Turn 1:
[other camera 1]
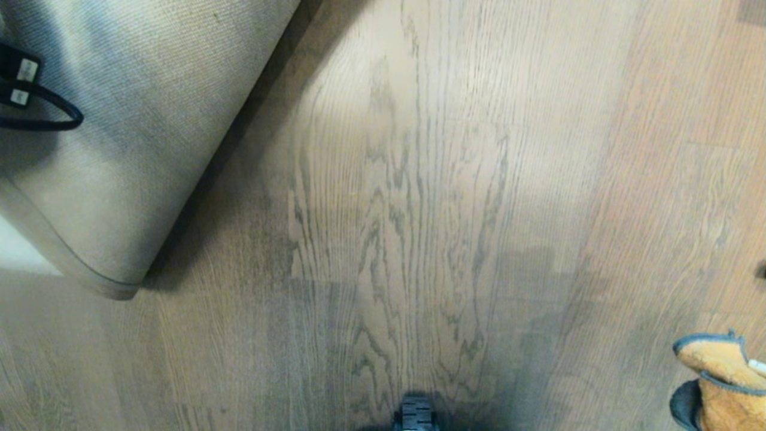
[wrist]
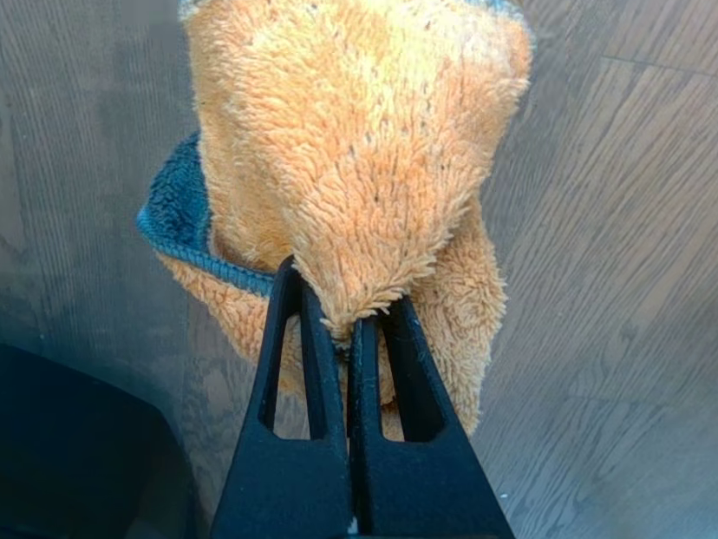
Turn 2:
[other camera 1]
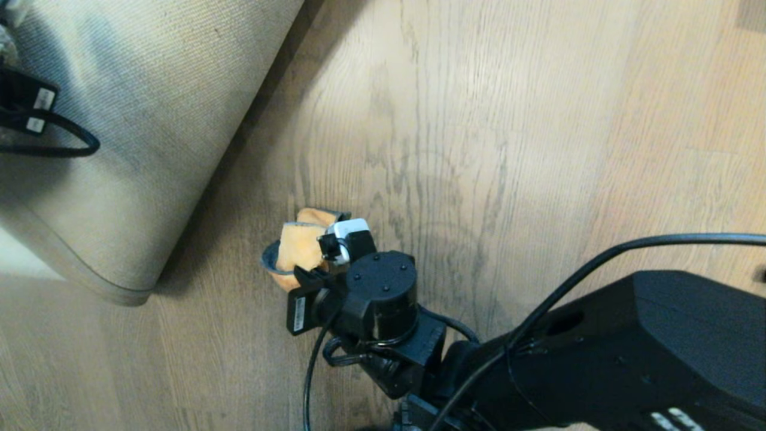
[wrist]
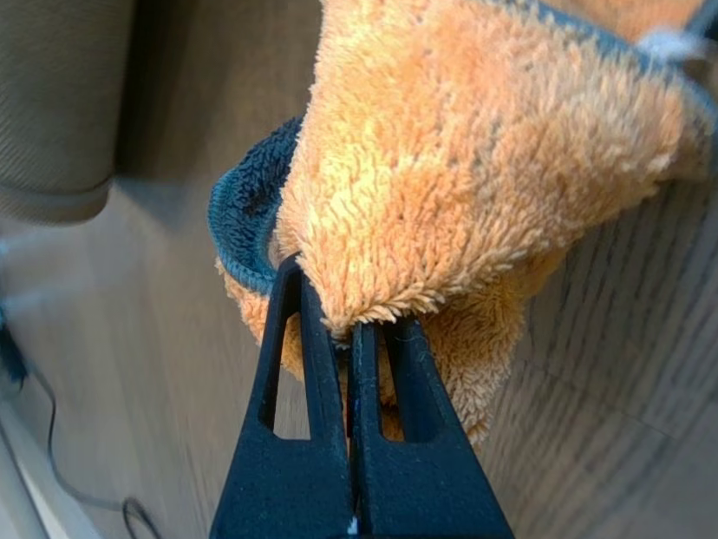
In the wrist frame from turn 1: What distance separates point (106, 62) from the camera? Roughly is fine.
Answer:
332 millimeters
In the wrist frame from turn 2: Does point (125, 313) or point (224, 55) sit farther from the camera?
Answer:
point (125, 313)
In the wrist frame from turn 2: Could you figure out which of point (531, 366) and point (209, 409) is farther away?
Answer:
point (209, 409)
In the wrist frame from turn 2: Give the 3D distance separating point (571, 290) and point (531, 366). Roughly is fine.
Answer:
39 millimeters
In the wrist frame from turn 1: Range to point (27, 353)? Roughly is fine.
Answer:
448 millimeters
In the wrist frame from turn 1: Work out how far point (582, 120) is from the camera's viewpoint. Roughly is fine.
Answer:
386 millimeters
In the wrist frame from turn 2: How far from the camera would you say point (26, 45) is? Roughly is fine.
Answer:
208 millimeters
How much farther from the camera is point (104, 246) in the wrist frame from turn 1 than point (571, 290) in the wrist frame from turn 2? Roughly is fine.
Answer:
209 millimeters
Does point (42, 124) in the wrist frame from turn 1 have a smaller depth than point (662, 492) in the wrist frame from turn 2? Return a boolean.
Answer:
false
